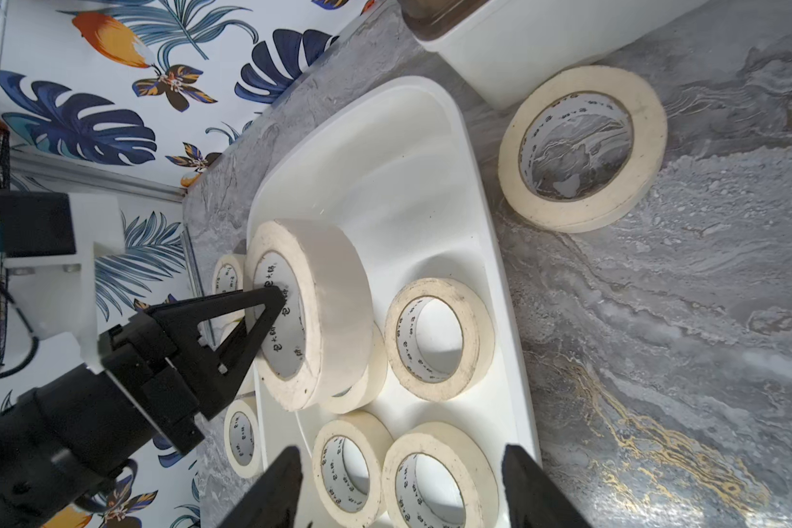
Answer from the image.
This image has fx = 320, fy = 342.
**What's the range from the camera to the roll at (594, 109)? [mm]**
267 mm

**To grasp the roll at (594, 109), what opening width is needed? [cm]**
11.8 cm

